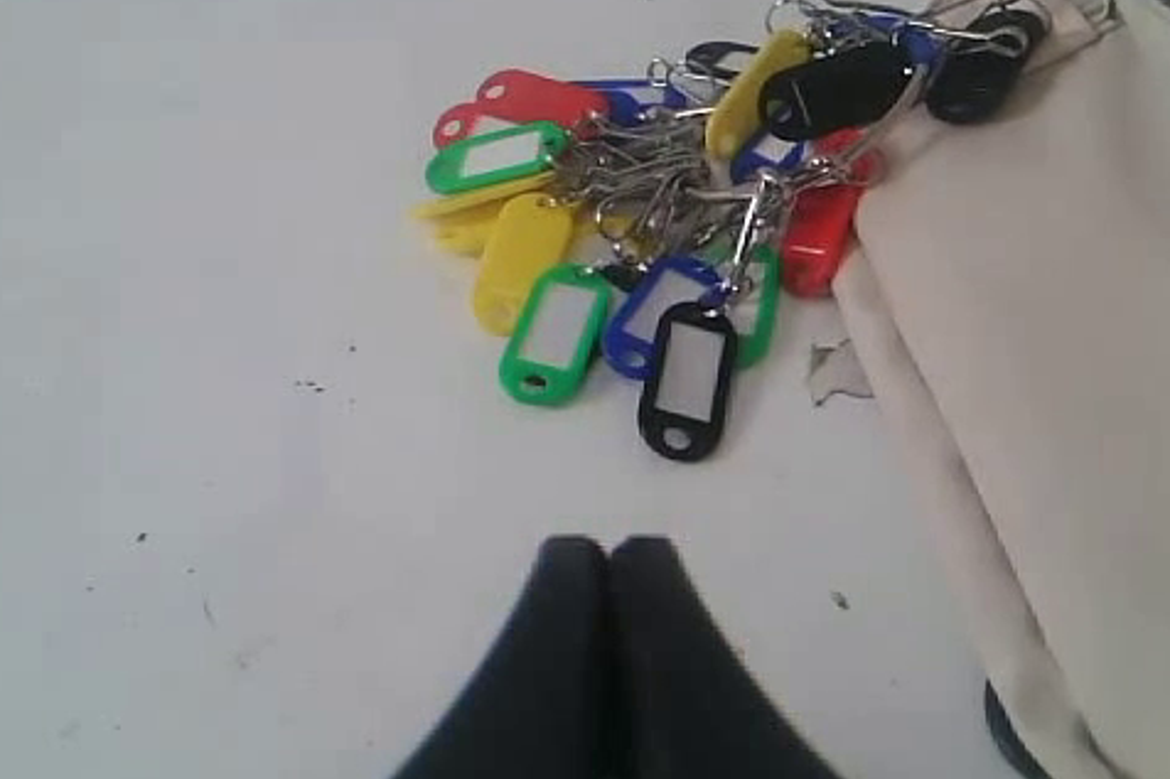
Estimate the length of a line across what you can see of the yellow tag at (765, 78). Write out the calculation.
Real span ≈ 4.7 cm
Edge pixels: (711, 155), (798, 33)
Span in pixels = √((798 − 711)² + (155 − 33)²) = 150 px
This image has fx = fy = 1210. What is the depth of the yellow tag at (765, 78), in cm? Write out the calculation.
Depth = focal length × real span ÷ span in pixels = 1210 × 4.7 ÷ 150 = 37.9 cm
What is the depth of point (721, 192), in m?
0.352
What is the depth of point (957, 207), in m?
0.314
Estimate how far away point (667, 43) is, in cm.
43.5
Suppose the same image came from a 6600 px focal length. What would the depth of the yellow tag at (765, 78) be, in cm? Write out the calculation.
Depth = focal length × real span ÷ span in pixels = 6600 × 4.7 ÷ 150 = 206.8 cm
